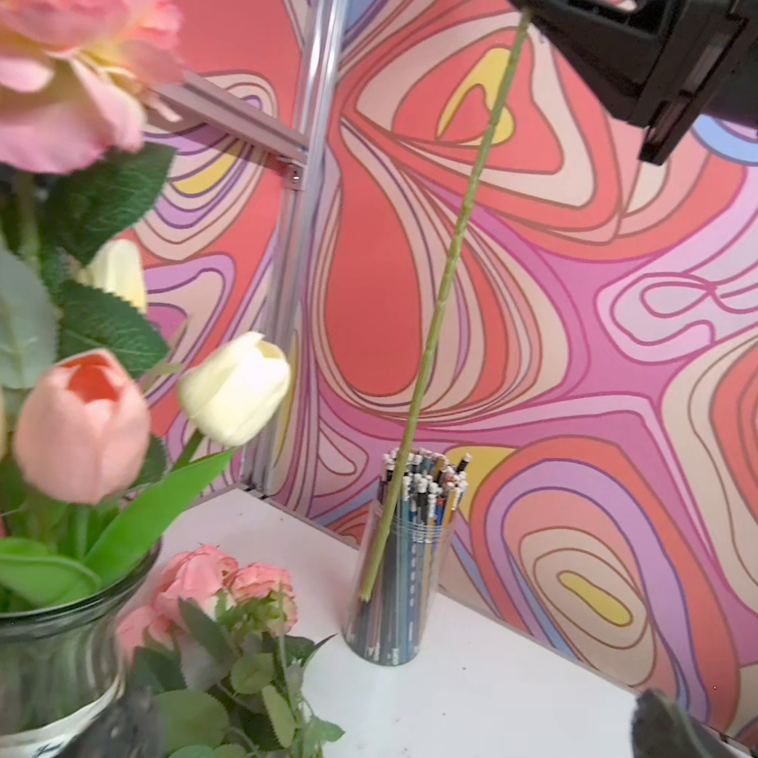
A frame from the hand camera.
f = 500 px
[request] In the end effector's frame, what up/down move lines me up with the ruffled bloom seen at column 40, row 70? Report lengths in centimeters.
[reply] Shift 10.6 cm up.
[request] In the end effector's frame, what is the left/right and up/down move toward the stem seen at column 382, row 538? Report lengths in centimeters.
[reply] It's 0.5 cm left and 19.4 cm down in the gripper's frame.
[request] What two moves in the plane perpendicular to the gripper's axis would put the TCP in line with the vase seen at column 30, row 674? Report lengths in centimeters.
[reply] The sideways and vertical offset from the gripper's axis to the vase seen at column 30, row 674 is 14.3 cm left and 8.2 cm down.
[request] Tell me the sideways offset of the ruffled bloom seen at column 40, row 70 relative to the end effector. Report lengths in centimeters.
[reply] From here, 7.8 cm left.
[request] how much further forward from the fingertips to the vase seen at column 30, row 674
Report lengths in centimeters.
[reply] That'd be 7.5 cm.
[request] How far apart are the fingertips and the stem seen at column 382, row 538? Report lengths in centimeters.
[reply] About 35.7 cm straight-line.
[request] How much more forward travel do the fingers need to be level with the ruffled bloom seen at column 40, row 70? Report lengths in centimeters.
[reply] 7.1 cm along the approach axis.
